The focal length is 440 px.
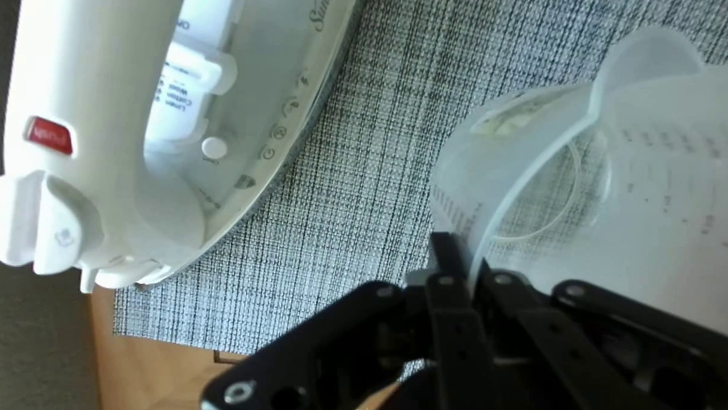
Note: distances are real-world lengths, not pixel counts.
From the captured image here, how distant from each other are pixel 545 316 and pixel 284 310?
20.9cm

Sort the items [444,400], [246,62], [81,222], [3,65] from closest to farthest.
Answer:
[444,400] → [81,222] → [246,62] → [3,65]

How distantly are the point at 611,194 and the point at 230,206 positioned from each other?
0.643 ft

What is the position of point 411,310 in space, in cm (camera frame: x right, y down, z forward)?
(1.3, 2.9, 12.2)

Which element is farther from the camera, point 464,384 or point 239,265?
point 239,265

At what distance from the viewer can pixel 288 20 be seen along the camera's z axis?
0.178m

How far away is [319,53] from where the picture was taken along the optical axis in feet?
0.622

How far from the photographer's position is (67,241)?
0.124 m

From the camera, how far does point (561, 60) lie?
22.7cm

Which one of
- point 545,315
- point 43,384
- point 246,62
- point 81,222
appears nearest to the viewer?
point 545,315

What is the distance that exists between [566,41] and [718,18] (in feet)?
0.249

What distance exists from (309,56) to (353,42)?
46 mm

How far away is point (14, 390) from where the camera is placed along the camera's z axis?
33.6 cm

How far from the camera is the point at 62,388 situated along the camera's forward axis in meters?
0.381

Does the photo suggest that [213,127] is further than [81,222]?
Yes

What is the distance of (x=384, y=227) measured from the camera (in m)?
0.262

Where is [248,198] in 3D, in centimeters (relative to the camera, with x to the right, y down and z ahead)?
(-5.5, -0.3, 21.2)

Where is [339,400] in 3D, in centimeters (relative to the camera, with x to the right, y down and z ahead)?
(-0.6, 4.6, 10.3)

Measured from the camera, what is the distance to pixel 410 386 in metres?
0.089

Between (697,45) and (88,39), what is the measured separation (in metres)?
0.268

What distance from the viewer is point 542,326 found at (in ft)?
0.319

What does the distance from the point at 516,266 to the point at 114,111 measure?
0.222 m

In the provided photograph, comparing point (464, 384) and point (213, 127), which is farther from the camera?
point (213, 127)
